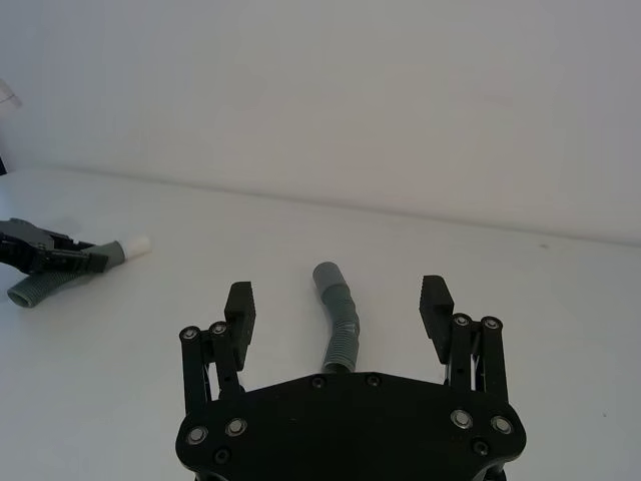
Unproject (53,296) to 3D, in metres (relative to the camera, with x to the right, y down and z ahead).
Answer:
(-0.250, 0.052, 0.362)

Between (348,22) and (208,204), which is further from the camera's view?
(208,204)

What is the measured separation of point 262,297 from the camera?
0.356 m

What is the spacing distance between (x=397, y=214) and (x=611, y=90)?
9.10 inches

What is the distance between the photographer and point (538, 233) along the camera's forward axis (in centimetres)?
42.0

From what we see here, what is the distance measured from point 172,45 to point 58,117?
0.250 m

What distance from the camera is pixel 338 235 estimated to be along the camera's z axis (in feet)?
1.436

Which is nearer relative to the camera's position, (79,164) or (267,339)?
(267,339)

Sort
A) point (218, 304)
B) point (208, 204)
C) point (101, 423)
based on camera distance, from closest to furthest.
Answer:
point (101, 423)
point (218, 304)
point (208, 204)

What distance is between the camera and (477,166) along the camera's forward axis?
406 mm

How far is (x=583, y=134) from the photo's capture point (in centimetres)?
35.7

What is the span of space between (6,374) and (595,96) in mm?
520

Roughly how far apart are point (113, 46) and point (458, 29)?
0.406 meters

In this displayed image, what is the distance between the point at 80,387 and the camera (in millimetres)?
277

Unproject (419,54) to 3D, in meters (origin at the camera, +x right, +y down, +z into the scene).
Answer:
(0.092, -0.176, 0.370)

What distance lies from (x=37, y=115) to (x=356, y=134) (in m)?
0.494

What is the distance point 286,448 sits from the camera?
0.098 metres

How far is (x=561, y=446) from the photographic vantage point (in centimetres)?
21.9

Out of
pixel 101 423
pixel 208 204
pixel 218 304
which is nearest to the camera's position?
pixel 101 423

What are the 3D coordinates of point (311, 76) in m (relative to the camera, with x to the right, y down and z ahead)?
(-0.011, -0.174, 0.417)

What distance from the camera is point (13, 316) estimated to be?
13.30 inches

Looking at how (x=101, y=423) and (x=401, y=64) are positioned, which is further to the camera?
(x=401, y=64)

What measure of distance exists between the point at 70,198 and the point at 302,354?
432 mm
